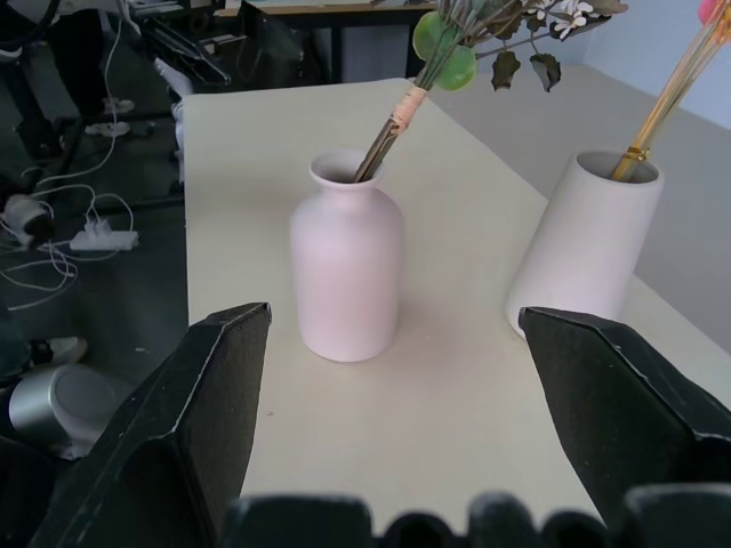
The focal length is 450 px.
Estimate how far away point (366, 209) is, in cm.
26.2
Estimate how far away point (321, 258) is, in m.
0.276
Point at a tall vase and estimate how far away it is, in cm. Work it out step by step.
Pixel: (583, 234)
Edges: (536, 231), (634, 266)
Size in pixels = √((634 - 536)² + (266 - 231)²) = 104 px
Physical size ≈ 6.5 cm
Depth = focal length · physical size / size in pixels = 450 · 6.5 / 104 = 28.1 cm
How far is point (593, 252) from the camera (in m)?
0.281
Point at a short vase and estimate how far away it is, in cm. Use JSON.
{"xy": [345, 257], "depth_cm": 26.9}
